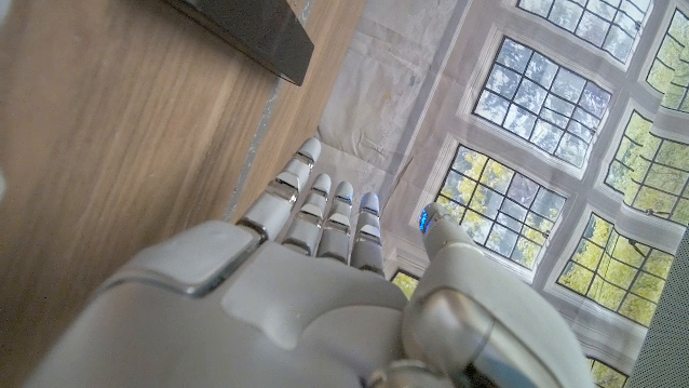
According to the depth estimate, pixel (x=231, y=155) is 223 mm from the camera.
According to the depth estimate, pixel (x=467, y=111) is 508 mm from the camera.
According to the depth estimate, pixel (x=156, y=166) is 146 mm from the camera.
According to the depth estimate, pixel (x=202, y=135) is 175 mm from the camera.
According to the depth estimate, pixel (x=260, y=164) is 295 mm from the camera.
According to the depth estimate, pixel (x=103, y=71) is 103 mm from the camera.
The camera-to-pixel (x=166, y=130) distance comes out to 143 mm.
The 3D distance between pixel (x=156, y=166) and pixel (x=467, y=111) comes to 539 mm.
